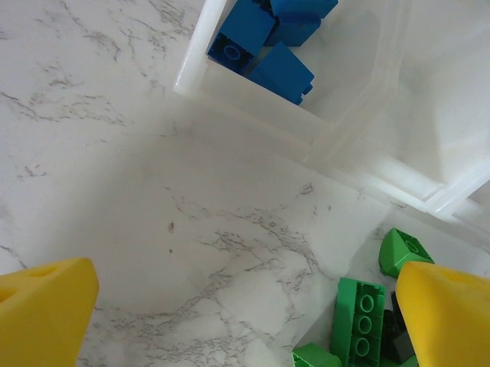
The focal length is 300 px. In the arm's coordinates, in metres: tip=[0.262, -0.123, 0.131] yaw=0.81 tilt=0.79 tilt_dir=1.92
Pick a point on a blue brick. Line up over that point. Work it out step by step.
Blue brick: at (279, 73)
Where the gripper would land: (174, 252)
Offset right in the picture ≈ 0.064 m
Offset up in the picture ≈ 0.131 m
Picture right, in the arm's axes = (cos(yaw), sin(yaw)) = (cos(0.81), sin(0.81)) = (0.689, 0.724)
Picture up, in the arm's axes = (-sin(yaw), cos(yaw)) = (-0.724, 0.689)
Move = offset right × picture right + offset up × picture up = 0.064 × (0.689, 0.724) + 0.131 × (-0.724, 0.689) = (-0.051, 0.137) m
Target = tip + move = (0.262, -0.123) + (-0.051, 0.137) = (0.211, 0.014) m
Distance to move = √((-0.051)² + 0.137²) = 0.146 m
Already lined up (within 0.02 m)? 0.146 ≥ 0.02, so no
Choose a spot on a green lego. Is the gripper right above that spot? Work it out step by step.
Green lego: at (400, 248)
Where the gripper would land: (174, 252)
Offset right in the picture ≈ 0.187 m
Offset up in the picture ≈ 0.002 m
Picture right, in the arm's axes = (cos(yaw), sin(yaw)) = (cos(0.81), sin(0.81)) = (0.689, 0.724)
Picture up, in the arm's axes = (-sin(yaw), cos(yaw)) = (-0.724, 0.689)
Move = offset right × picture right + offset up × picture up = 0.187 × (0.689, 0.724) + 0.002 × (-0.724, 0.689) = (0.127, 0.137) m
Target = tip + move = (0.262, -0.123) + (0.127, 0.137) = (0.389, 0.014) m
Distance to move = √(0.127² + 0.137²) = 0.187 m
Lined up (within 0.02 m)? 0.187 ≥ 0.02, so no
